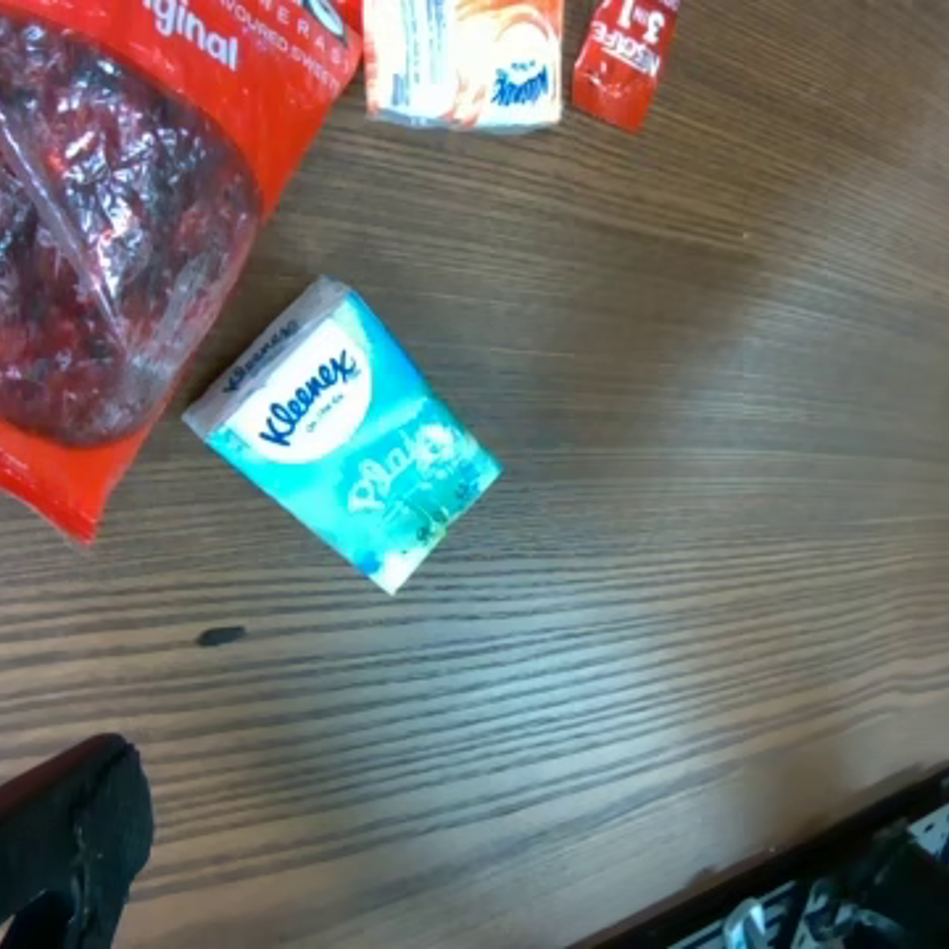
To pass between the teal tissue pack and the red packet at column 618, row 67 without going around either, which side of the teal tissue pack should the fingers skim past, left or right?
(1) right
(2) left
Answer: (1)
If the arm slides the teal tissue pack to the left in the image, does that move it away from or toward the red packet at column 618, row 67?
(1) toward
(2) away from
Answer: (2)
